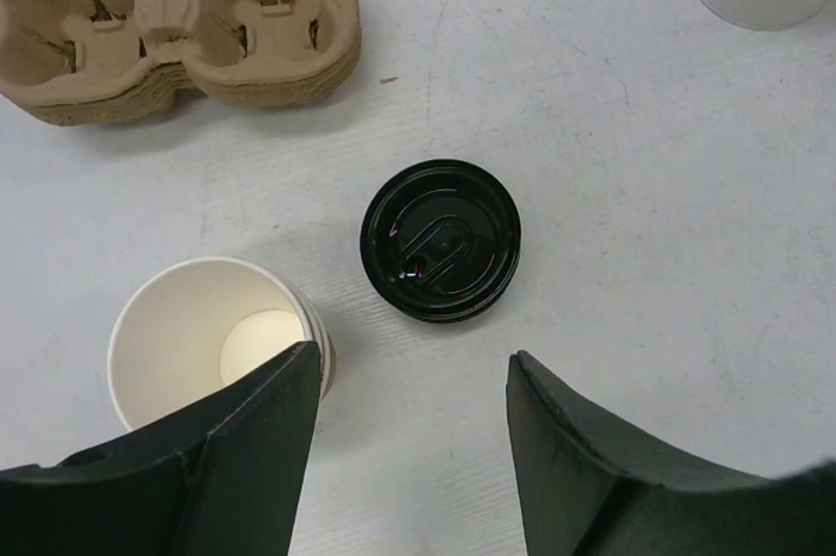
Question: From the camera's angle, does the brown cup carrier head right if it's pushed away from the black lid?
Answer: no

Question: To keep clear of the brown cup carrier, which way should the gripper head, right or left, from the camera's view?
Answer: right

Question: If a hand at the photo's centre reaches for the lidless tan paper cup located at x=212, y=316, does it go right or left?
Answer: left

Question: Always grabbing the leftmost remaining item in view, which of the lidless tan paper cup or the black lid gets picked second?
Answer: the black lid

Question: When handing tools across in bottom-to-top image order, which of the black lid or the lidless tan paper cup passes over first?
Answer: the lidless tan paper cup

